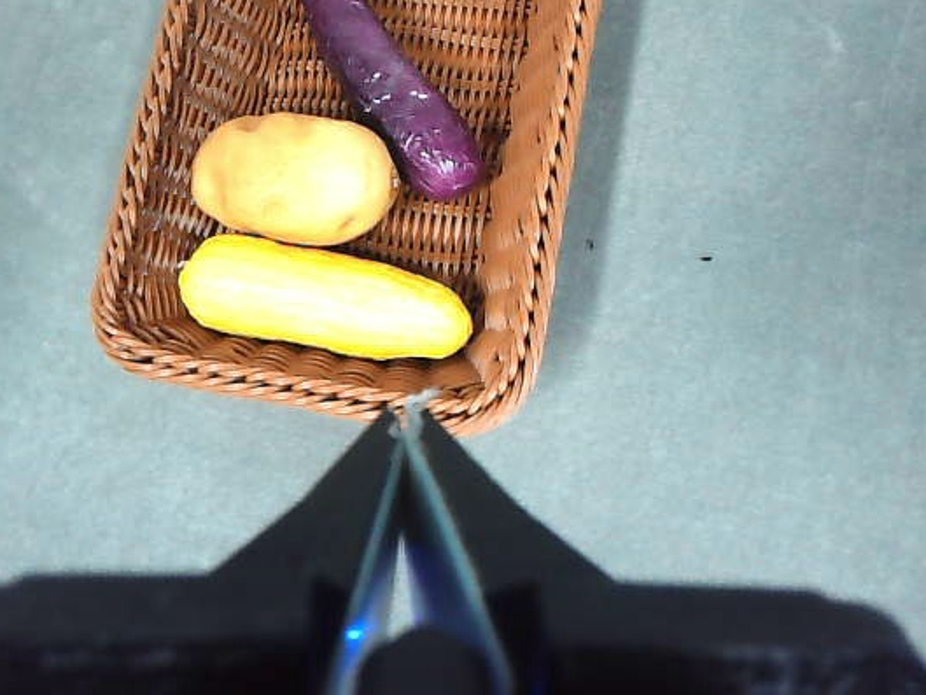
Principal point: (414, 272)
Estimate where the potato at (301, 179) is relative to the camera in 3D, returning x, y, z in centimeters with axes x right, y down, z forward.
(-4.7, -3.9, 33.0)
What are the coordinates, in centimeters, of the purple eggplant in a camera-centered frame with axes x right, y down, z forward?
(1.0, -5.1, 34.4)
